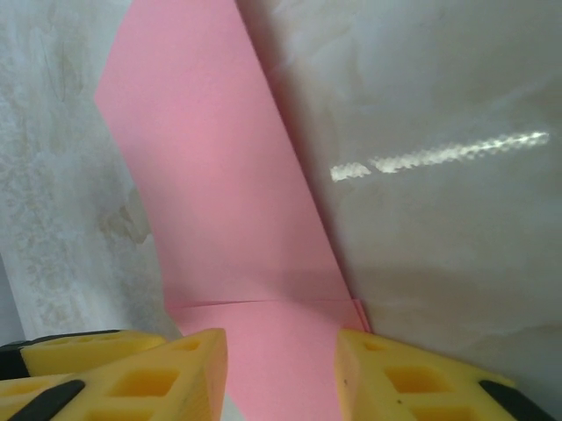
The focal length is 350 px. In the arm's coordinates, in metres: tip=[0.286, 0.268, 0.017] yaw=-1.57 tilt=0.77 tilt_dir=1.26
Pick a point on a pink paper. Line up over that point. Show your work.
Pink paper: pixel (188, 109)
Where the gripper would land: (305, 330)
Gap right in the picture ~ -0.050 m
Gap up in the picture ~ 0.063 m
Picture right, in the arm's axes = (cos(yaw), sin(yaw)) = (cos(-1.57), sin(-1.57)) = (0.001, -1.000)
Picture up, in the arm's axes = (-sin(yaw), cos(yaw)) = (1.000, 0.001)
Move = gap right * picture right + gap up * picture up = -0.050 * (0.001, -1.000) + 0.063 * (1.000, 0.001) = (0.063, 0.050) m
Goal = tip + move = (0.286, 0.268) + (0.063, 0.050) = (0.349, 0.318) m
Distance to move = sqrt(0.063**2 + 0.050**2) = 0.080 m
Lined up before the move (within 0.02 m)? 0.080 >= 0.02, so no
